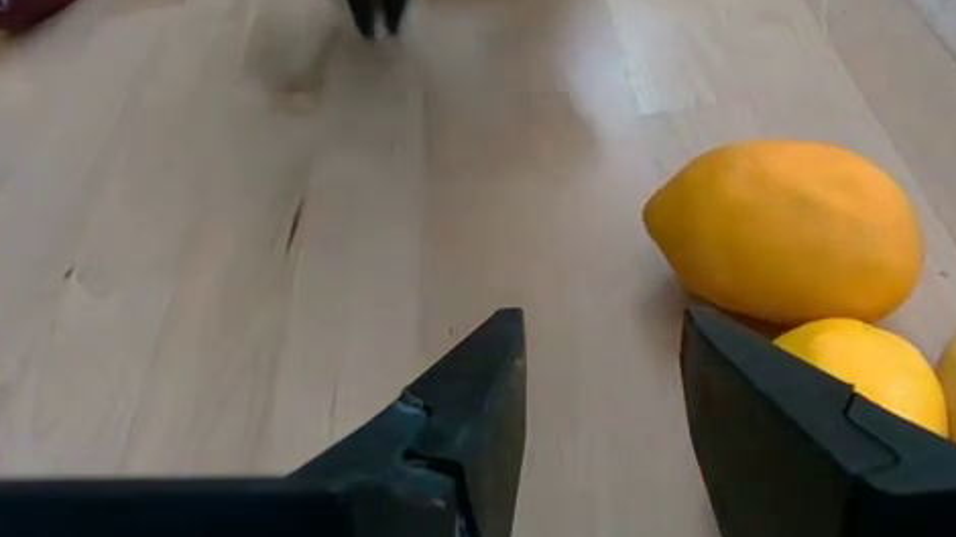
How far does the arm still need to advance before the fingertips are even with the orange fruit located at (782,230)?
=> approx. 74 mm
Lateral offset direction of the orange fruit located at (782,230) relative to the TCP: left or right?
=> right
